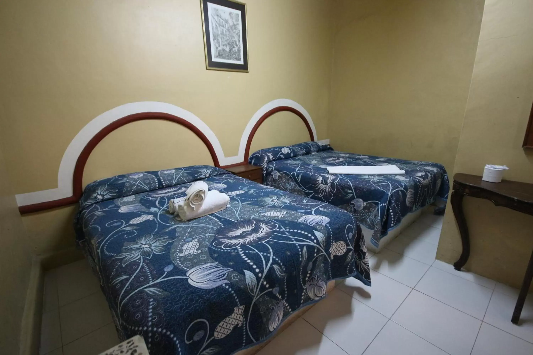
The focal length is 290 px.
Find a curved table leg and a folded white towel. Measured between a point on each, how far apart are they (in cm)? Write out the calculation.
Curved table leg: pixel (462, 227), depth ~ 197.4 cm
Folded white towel: pixel (366, 170), depth ~ 250.5 cm
Difference across the image ~ 61.7 cm
Depth difference = 250.5 - 197.4 = 53.1 cm
Total distance = sqrt(difference across the image**2 + depth difference**2) = sqrt(61.7**2 + 53.1**2) = 81.4 cm
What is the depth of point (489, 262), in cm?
196.9
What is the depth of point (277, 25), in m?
3.149
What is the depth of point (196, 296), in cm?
116.4
